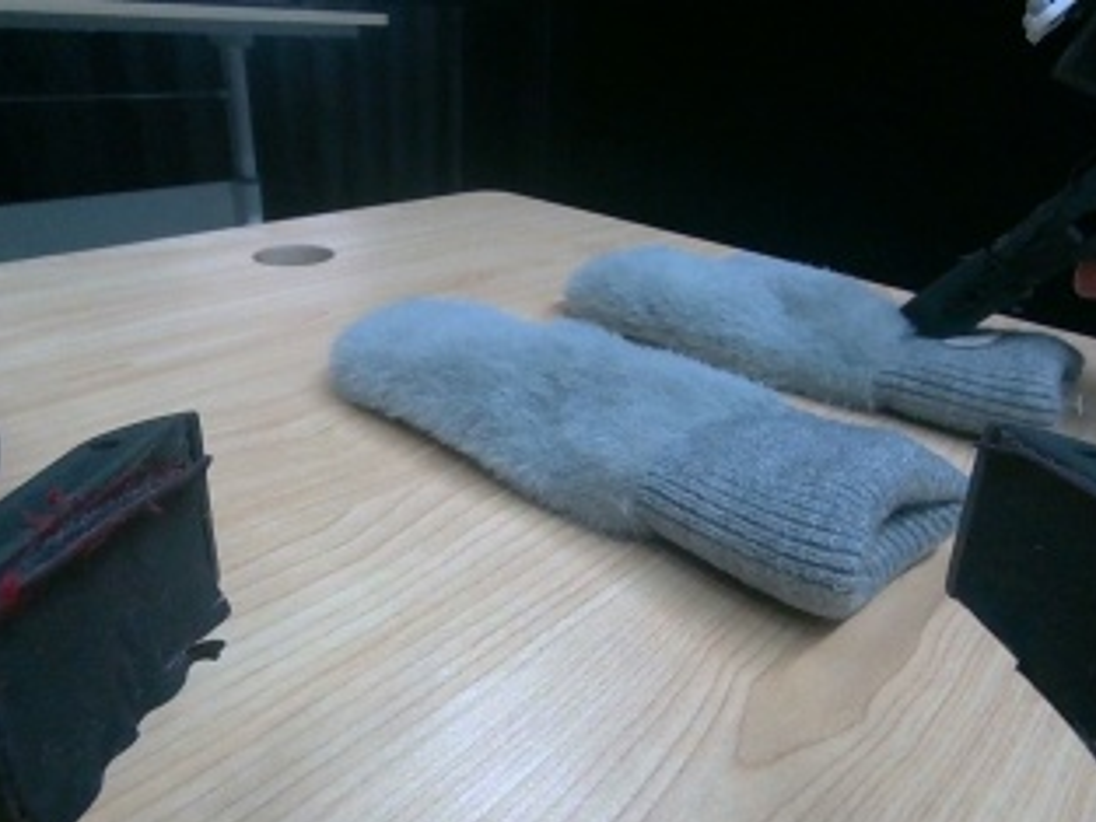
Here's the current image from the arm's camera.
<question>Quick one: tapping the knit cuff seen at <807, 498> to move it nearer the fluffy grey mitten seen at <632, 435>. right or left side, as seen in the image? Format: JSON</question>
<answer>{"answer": "right"}</answer>
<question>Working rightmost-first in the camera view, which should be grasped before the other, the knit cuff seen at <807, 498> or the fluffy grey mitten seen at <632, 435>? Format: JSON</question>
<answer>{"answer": "the knit cuff"}</answer>
